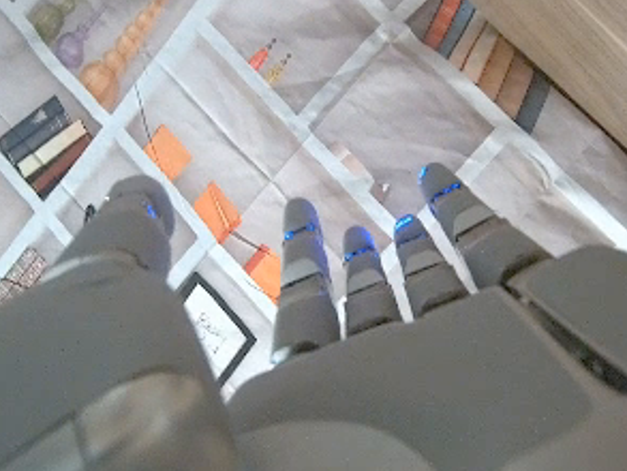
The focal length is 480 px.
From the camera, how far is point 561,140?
About 451 mm
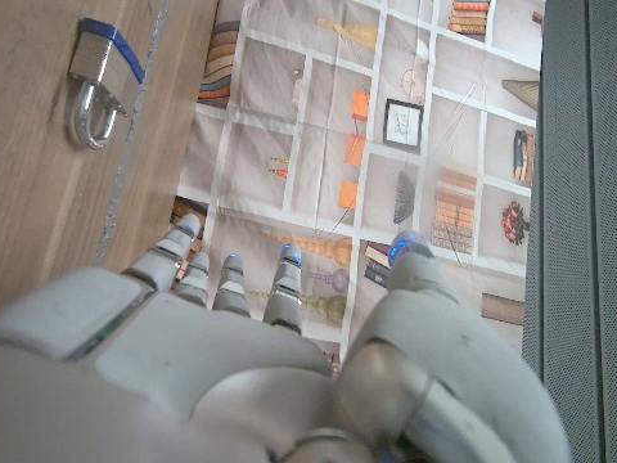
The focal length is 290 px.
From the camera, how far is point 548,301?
About 1351 mm
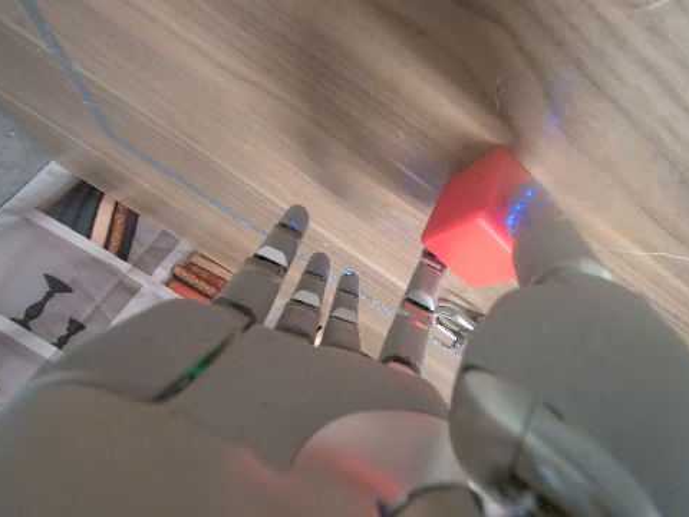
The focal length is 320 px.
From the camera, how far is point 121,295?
About 589 mm
